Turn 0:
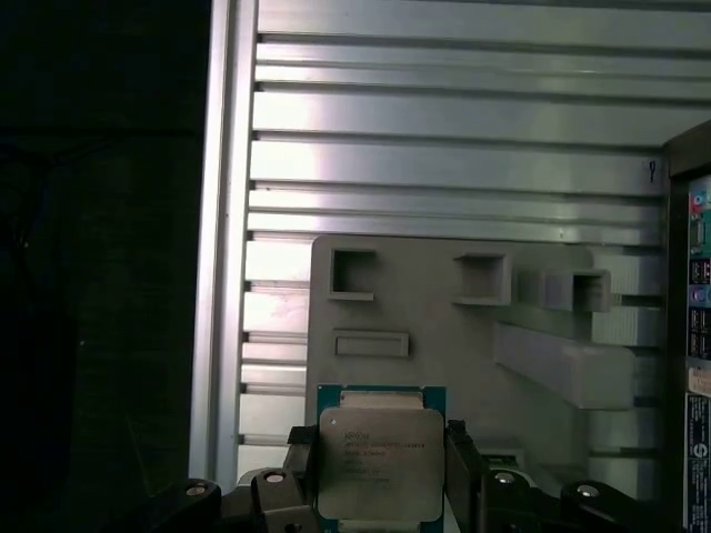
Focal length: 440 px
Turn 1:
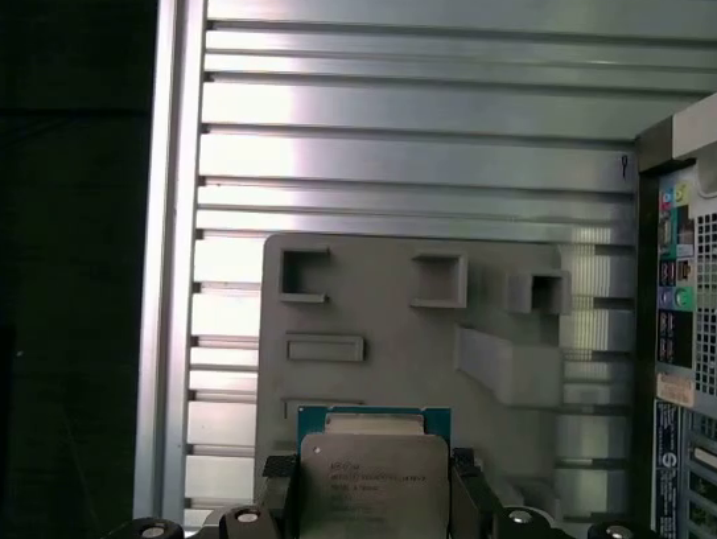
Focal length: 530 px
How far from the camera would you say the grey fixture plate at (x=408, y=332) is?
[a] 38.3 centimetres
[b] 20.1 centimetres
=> [a]
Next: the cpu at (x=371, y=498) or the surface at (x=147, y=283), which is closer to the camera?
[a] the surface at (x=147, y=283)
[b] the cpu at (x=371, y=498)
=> [b]
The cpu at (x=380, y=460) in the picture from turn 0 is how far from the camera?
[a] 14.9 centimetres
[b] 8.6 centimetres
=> [a]
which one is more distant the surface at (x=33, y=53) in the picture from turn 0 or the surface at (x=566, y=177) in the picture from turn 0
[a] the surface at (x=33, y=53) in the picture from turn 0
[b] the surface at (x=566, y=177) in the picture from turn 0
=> [a]
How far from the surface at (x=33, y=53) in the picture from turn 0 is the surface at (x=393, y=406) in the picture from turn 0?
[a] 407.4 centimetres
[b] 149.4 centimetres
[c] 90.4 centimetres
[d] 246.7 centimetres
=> [b]
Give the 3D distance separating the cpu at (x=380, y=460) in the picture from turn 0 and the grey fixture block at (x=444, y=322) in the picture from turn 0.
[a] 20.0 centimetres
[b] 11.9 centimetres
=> [a]
